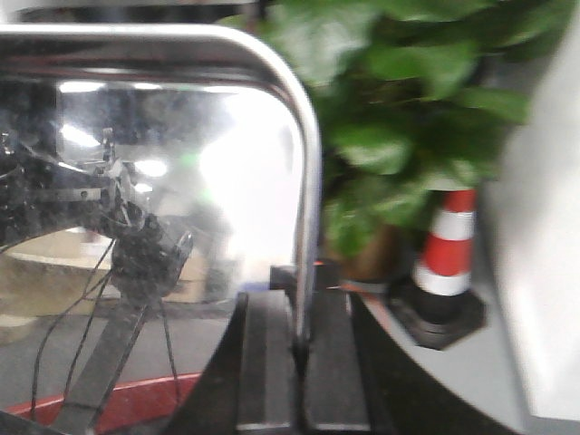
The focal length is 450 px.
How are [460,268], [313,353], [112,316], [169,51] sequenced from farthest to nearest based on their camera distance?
[460,268] > [112,316] > [169,51] > [313,353]

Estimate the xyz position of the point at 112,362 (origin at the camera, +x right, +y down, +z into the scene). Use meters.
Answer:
(-0.073, 0.065, 0.186)

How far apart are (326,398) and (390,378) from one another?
1.3 cm

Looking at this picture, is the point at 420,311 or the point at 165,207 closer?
the point at 165,207

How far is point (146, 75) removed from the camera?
17.7 cm

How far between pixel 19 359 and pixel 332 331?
6.49 inches

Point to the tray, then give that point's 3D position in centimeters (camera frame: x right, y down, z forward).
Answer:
(154, 182), at (-5.4, -0.8, 18.0)

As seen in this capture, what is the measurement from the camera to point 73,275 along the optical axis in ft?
0.638

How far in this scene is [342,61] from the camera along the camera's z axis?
2.885 ft

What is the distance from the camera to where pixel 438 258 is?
43.08 inches

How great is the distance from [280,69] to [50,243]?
0.434ft

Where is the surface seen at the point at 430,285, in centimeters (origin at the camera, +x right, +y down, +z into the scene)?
(33.0, 19.0, 104.9)

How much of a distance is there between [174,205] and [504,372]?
1.207 m

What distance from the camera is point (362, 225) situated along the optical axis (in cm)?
111.4

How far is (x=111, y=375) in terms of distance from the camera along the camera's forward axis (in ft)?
0.624

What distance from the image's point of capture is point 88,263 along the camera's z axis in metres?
0.191

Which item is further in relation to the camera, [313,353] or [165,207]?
[165,207]

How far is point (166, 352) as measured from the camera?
0.187 metres
